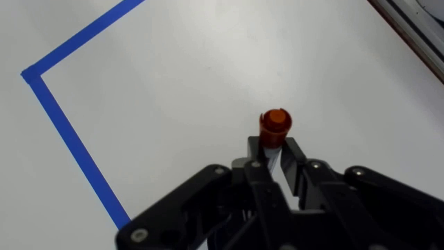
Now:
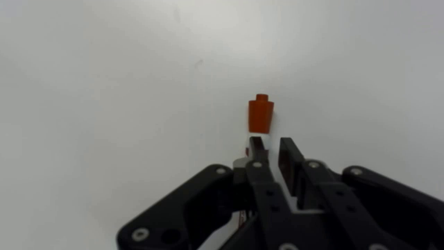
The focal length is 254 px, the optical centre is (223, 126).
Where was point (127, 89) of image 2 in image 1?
[172, 76]
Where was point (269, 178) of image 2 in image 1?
on the gripper
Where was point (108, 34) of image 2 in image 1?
[169, 49]
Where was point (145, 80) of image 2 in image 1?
[181, 73]
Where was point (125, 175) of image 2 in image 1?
[161, 117]
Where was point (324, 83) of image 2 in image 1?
[267, 93]
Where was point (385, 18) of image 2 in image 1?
[303, 69]
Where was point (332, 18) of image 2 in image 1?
[277, 63]
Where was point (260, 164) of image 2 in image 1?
on the gripper
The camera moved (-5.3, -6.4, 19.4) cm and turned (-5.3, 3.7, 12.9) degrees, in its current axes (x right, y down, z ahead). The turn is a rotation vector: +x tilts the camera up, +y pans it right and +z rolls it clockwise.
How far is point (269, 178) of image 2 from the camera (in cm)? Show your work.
Same point in image 1: it moves with the camera, so can't triangulate
Depth by eye ≈ 11.3 cm
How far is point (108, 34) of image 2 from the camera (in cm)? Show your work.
Same point in image 1: (169, 49)
Lens distortion: small
Without the rotation = (169, 49) rotated by (5.3, -3.7, -12.9) degrees = (130, 38)
Parallax in x = 130 − 108 = 22 px
Pixels from centre = 130 − 223 = -93 px
Depth = (focal length × move right − pixels from centre × move ahead) / parallax = (254 × (-5.3) − (-93) × 19.4) / 22 = (-1346.2 − (-1804.2)) / 22 = 458 / 22 = 20.8 cm
